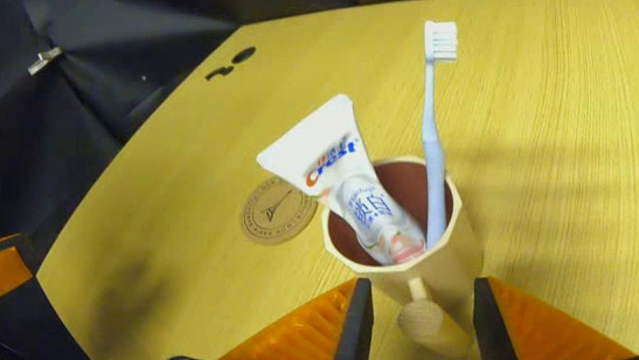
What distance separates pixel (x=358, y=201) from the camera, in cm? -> Depth: 17.9 cm.
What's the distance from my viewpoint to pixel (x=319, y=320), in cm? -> About 12.4 cm.
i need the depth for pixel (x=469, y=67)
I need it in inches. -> The camera is 14.9 in from pixel (x=469, y=67).
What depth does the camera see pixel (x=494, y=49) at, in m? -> Depth: 0.377 m.
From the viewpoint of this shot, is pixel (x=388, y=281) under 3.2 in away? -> No.
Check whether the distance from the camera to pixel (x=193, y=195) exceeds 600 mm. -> No.
